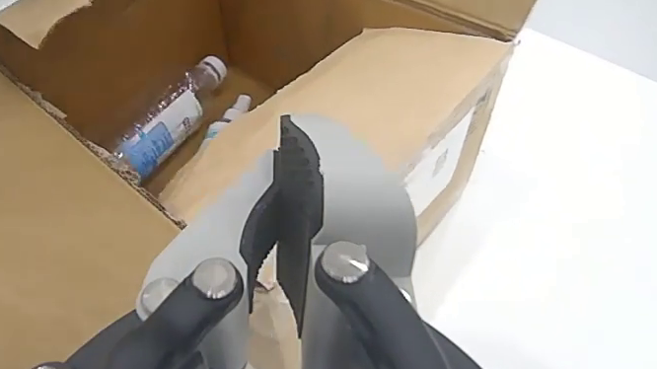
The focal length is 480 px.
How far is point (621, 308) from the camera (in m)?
0.341
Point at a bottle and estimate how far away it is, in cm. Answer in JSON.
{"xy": [174, 115], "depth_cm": 45.0}
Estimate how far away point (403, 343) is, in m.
0.073
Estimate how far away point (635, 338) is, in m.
0.325
